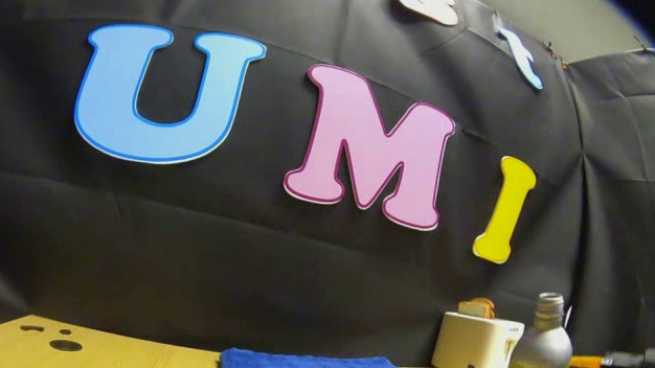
How much farther the spot at pixel column 268, row 79 is than the spot at pixel column 86, row 282 from the camera: 7in.
Between the spot at pixel column 127, row 267 and the spot at pixel column 353, row 182, the one that lies farther from the camera is the spot at pixel column 353, row 182.
The spot at pixel column 467, row 231 appears at a camera distance of 30in.
Measured from the camera, the spot at pixel column 176, row 163 is 21in away.
The spot at pixel column 419, row 318 has a depth from the camera of 27in.
